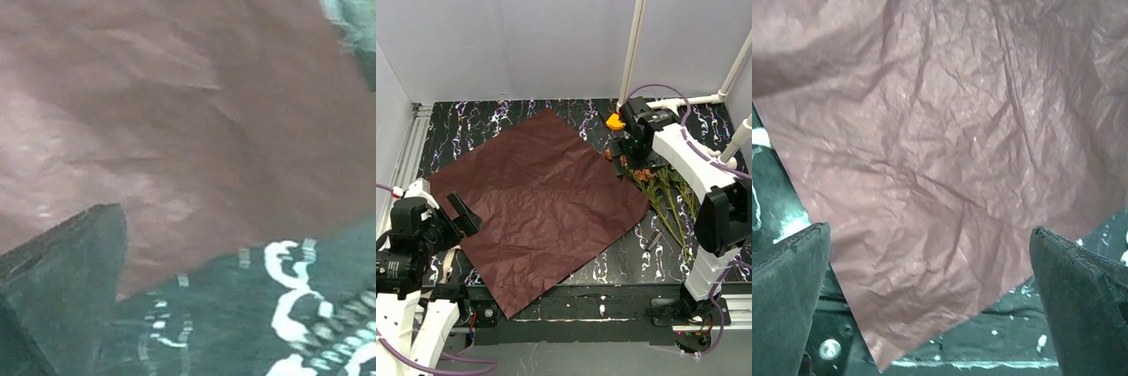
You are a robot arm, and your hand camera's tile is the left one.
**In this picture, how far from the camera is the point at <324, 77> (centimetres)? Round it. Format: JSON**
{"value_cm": 26}

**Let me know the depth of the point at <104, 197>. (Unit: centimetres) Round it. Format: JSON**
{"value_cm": 31}

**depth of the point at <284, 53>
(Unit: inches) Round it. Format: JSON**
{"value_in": 10}

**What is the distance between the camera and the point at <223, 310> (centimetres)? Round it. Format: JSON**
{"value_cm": 34}

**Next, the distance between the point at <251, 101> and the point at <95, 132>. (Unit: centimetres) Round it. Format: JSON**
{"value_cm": 6}

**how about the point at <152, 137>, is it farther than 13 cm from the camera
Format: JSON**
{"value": true}

